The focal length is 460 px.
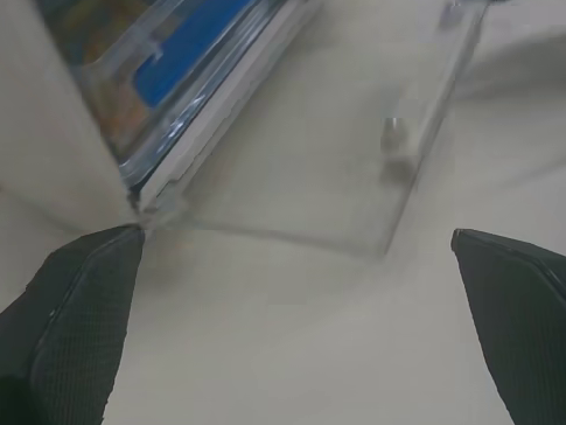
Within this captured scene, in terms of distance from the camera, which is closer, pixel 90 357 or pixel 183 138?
pixel 90 357

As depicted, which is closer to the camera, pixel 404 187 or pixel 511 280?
pixel 511 280

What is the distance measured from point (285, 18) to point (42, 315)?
33.5cm

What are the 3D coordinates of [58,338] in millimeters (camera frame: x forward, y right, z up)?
(61, -31, -17)

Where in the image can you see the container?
(203,25)

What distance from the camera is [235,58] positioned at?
32.6cm

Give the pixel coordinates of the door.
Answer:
[349, 130]

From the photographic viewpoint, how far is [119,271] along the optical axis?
84mm

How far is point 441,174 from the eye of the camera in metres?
0.29

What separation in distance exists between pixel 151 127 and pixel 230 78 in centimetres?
6.5

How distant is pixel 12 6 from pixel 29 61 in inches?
0.83

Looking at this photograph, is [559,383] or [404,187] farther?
[404,187]

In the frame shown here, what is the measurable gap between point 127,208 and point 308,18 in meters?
0.22

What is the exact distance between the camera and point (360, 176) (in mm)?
301

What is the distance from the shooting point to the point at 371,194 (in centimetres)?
29.3

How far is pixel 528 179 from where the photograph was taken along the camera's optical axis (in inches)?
11.40

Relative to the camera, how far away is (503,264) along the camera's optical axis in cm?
8.3

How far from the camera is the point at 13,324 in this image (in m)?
0.06

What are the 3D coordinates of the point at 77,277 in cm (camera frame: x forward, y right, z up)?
(6.9, -3.1, -1.0)
